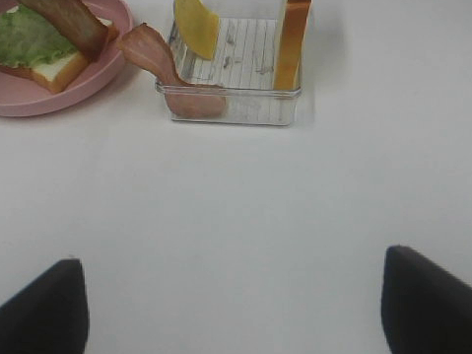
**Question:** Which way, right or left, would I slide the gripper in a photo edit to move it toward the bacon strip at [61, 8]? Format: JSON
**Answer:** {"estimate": "left"}

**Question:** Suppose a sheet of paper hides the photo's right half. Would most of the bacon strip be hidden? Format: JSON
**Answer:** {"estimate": "no"}

